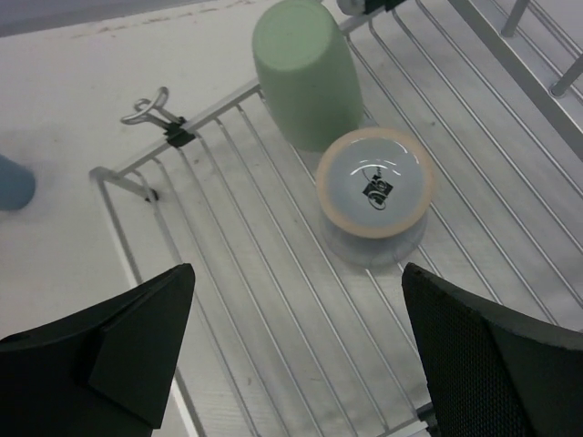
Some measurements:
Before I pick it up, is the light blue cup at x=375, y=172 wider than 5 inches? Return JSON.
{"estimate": false}

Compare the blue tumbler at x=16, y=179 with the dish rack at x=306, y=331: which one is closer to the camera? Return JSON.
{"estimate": "dish rack"}

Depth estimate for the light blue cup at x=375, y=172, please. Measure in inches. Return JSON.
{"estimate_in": 8.3}

